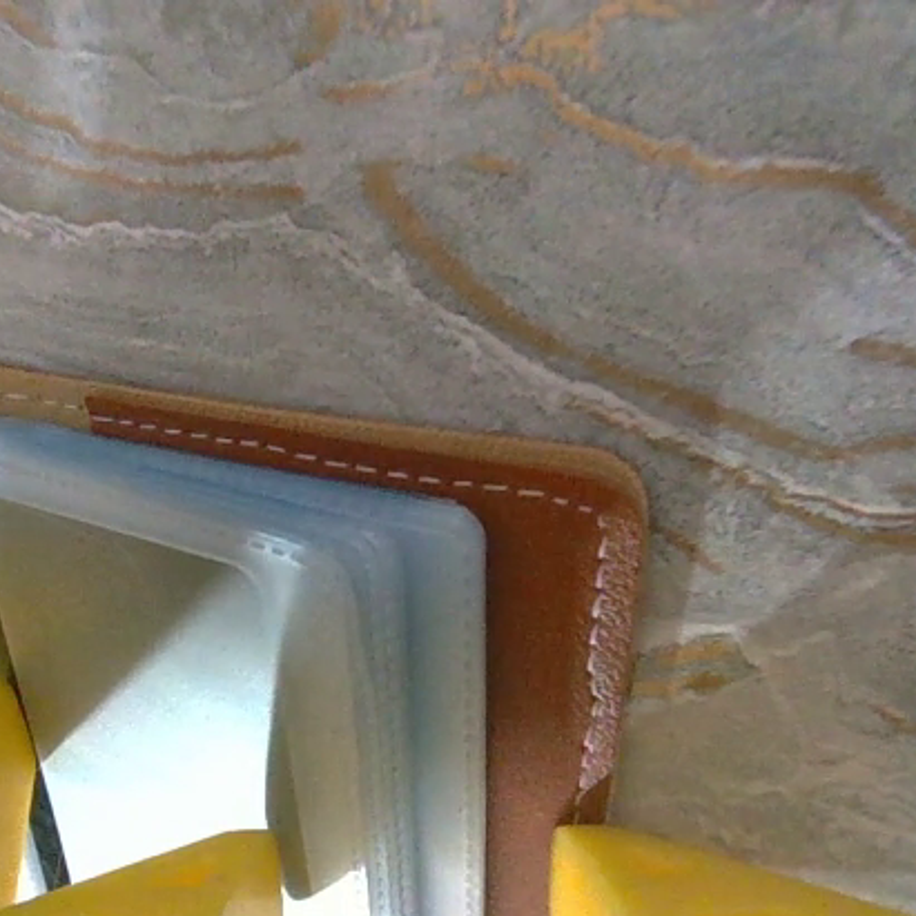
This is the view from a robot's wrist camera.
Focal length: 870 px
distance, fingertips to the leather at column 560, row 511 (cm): 4
